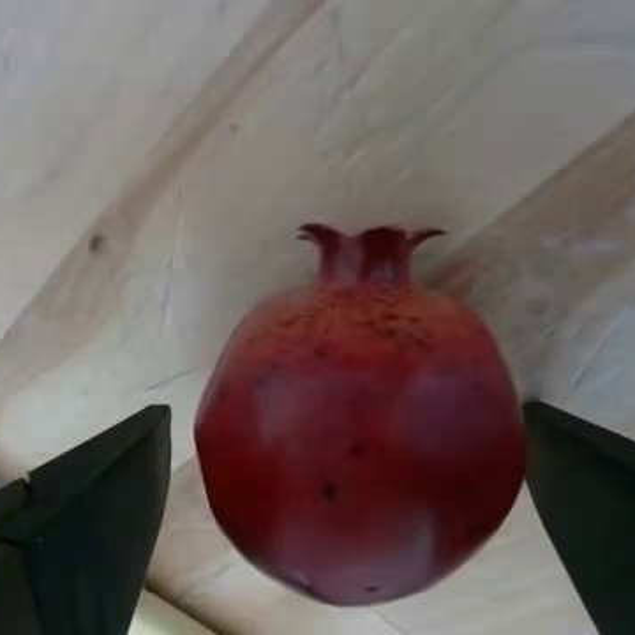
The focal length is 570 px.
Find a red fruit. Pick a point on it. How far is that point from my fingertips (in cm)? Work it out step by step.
Where the fingertips would meet: at (343, 423), depth: about 11.0 cm
Red fruit: at (362, 434), depth: about 7.3 cm
Ahead = object depth - fingertip depth = 7.3 - 11.0 = -3.7 cm
Right of the fingertips: about -0.1 cm
Down from the fingertips: about -0.5 cm
Total distance = sqrt(ahead^2 + right^2 + down^2) = sqrt((-3.7)^2 + (-0.1)^2 + (-0.5)^2) = 3.7 cm
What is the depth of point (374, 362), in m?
0.075
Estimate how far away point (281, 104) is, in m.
0.090
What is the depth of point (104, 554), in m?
0.078
